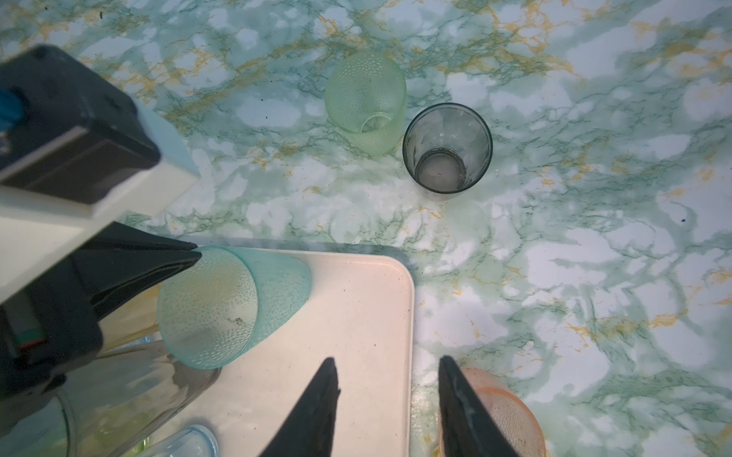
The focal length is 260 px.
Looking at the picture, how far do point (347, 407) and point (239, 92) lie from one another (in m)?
0.377

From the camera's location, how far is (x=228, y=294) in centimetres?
18.9

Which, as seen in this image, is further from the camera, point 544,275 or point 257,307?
point 544,275

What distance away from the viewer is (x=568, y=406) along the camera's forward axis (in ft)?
0.799

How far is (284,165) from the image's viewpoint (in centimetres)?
32.4

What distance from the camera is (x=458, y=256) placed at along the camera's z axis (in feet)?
0.908

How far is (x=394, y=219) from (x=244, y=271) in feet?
0.534

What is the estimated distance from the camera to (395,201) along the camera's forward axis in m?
0.296

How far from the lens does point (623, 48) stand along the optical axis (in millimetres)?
273

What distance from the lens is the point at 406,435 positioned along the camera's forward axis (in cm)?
26.4

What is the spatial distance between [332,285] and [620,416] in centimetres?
30.0

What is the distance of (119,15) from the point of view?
39.4 cm

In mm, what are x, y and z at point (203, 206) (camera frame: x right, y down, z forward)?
(-202, -26, 337)

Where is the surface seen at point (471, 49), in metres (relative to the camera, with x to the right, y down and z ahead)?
(0.126, -0.199, 0.302)

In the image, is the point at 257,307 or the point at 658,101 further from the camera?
the point at 658,101

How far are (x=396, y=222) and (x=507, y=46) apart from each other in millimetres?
234

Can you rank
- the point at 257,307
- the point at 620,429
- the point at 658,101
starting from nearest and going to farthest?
1. the point at 257,307
2. the point at 620,429
3. the point at 658,101
